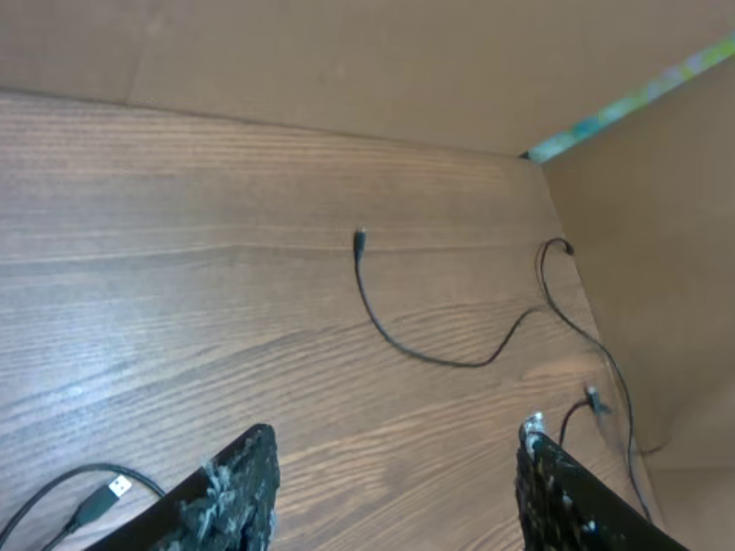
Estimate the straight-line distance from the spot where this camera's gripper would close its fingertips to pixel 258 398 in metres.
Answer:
0.429

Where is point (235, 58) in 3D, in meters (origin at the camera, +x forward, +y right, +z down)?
(0.497, -0.129, -0.212)

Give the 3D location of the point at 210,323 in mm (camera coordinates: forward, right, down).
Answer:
(498, -152, 47)

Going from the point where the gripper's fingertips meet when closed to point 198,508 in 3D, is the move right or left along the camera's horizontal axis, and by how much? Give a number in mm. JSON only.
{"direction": "left", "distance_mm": 27}

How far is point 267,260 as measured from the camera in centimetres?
55.5

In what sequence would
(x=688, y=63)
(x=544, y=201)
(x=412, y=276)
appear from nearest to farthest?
(x=412, y=276) → (x=688, y=63) → (x=544, y=201)

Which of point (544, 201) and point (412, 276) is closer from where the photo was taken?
point (412, 276)

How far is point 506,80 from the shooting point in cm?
65.4

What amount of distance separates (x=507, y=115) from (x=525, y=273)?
258mm

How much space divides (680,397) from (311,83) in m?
0.756

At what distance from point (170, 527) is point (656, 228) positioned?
910mm

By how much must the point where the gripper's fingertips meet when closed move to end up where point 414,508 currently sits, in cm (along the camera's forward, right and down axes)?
(46.2, 4.7, 23.0)

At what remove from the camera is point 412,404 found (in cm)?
60.2

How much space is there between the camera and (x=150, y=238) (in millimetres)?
493

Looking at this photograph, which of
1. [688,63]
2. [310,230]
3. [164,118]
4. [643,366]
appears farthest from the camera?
[643,366]

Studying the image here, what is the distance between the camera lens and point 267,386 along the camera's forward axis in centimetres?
50.9

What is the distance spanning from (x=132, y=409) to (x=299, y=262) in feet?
0.743

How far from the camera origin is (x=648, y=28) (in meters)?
0.609

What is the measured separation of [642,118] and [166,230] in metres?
0.767

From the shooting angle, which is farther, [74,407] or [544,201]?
[544,201]

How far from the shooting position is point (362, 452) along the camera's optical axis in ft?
1.781

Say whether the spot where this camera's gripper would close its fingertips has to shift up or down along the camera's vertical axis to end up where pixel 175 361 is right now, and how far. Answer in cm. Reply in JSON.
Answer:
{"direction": "down", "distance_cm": 4.5}

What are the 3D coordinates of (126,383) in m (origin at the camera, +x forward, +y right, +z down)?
(0.441, -0.206, 0.093)

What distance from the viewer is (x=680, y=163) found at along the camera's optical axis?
76.8cm

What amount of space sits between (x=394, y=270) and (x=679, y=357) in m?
0.522

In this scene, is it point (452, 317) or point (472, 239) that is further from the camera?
point (472, 239)

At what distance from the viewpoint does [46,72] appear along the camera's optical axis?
460mm
